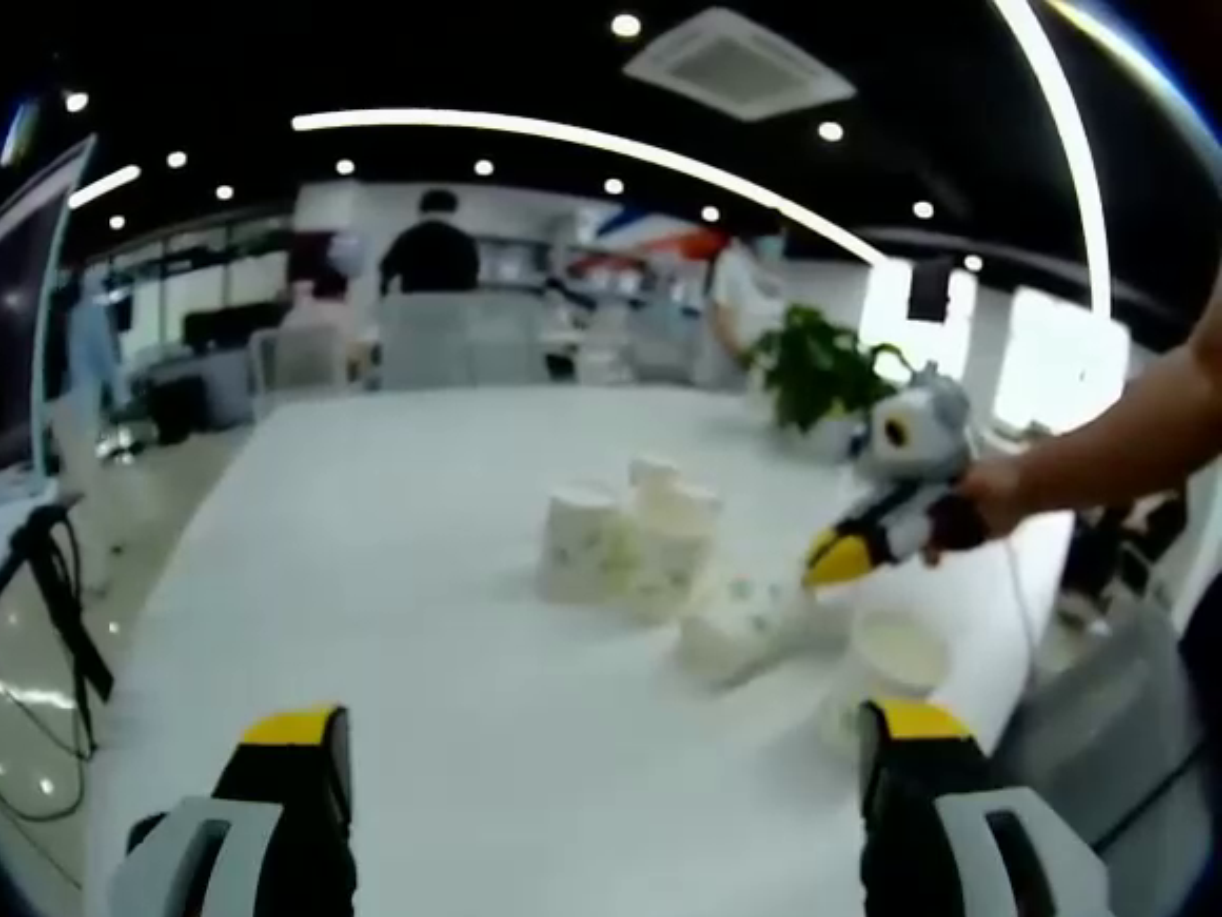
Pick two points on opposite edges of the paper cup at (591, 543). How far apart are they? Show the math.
Real size ≈ 6.2 cm
Edges: (542, 543), (620, 543)
Size in pixels = 620 − 542 = 78 px
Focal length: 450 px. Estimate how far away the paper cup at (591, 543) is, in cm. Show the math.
Depth = focal length × real size / size in pixels = 450 × 6.2 / 78 = 35.8 cm
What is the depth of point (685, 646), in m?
0.308
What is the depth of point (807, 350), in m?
0.714
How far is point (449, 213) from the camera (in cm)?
193.1
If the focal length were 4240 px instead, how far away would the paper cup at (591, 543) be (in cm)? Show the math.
Depth = focal length × real size / size in pixels = 4240 × 6.2 / 78 = 337.0 cm
